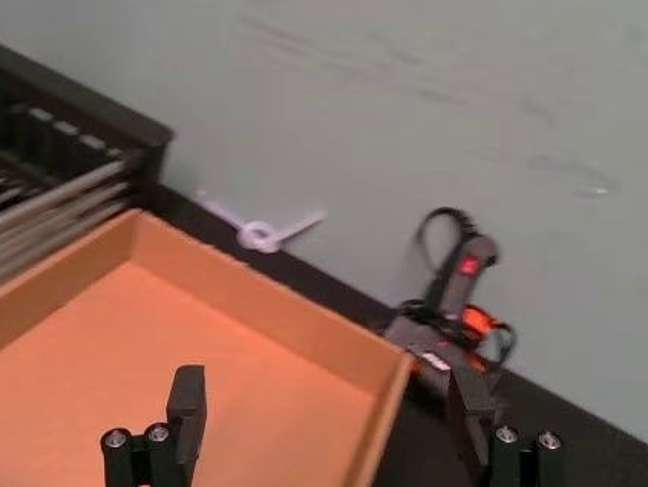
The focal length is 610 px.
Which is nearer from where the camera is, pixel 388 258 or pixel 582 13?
pixel 582 13

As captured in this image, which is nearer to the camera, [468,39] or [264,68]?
[468,39]

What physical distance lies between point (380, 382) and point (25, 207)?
223 mm

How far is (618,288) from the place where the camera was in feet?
1.27

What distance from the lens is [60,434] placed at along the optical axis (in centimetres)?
29.1

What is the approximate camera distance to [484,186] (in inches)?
15.45

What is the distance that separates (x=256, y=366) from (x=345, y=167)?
150 millimetres

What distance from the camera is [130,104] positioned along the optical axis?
1.559 ft

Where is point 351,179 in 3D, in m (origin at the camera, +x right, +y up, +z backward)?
(0.019, 0.045, -0.427)

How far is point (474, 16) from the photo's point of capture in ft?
1.16

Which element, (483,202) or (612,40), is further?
(483,202)

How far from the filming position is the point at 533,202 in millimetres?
385

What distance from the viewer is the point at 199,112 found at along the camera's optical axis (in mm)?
453

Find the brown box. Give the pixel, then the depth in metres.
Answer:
(121,395), 0.320 metres

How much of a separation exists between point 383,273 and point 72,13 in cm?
31.9

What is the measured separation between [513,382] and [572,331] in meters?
0.05

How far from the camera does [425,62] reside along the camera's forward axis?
14.74 inches

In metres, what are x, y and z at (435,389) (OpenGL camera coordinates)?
(0.066, -0.087, -0.368)
